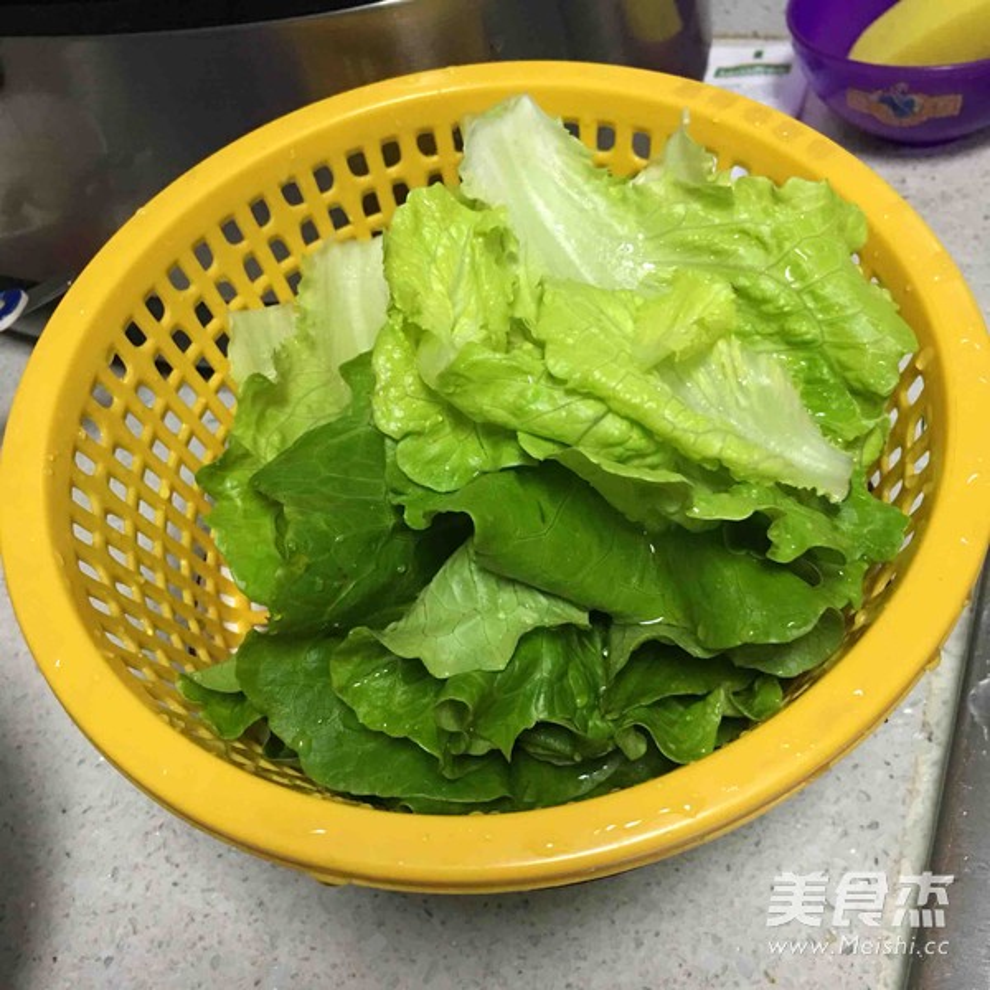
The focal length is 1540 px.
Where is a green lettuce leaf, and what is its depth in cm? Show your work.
Position in the image: (711, 240)
Edges: (467, 131), (906, 352)
Apparent size = √((906 - 467)² + (352 - 131)²) = 491 px
Physical size ≈ 12.5 cm
Distance from the camera = focal length × physical size / apparent size = 1540 × 12.5 / 491 = 39.2 cm
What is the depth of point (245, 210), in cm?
43.4
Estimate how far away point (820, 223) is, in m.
0.39
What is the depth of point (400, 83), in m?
0.43
